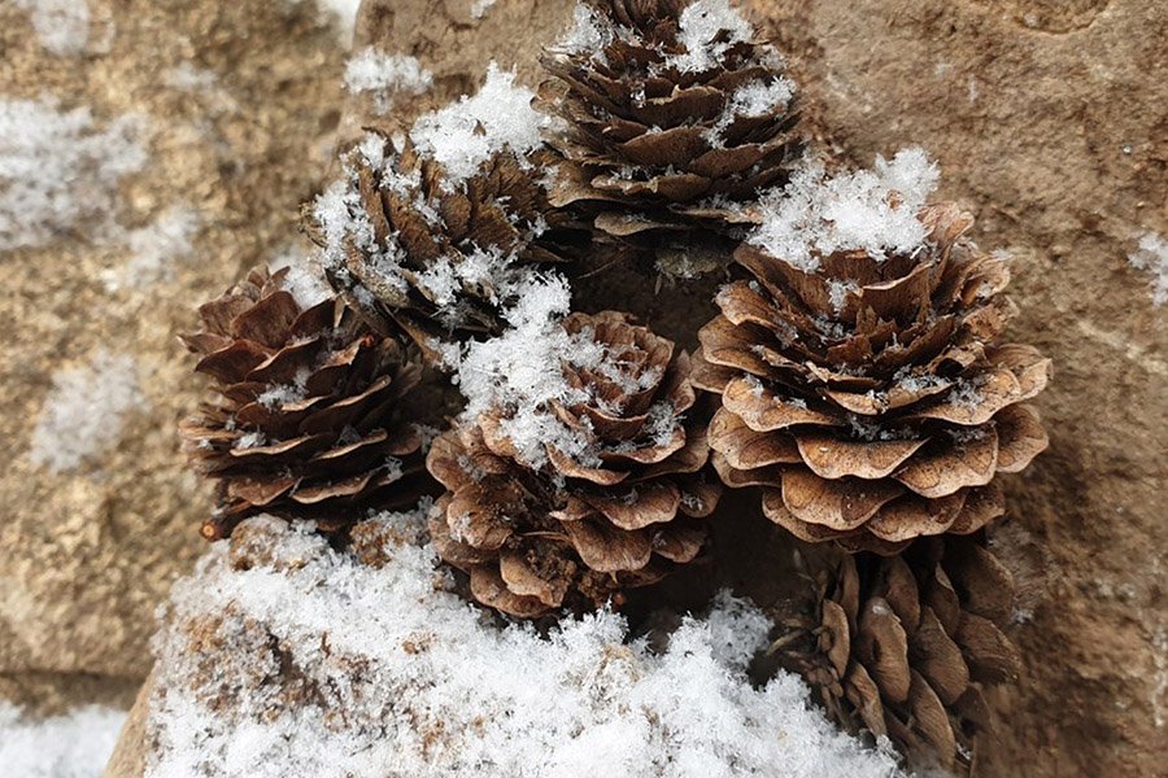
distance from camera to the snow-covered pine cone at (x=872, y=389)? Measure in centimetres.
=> 9.1
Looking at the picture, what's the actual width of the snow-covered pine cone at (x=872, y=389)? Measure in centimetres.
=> 2.4
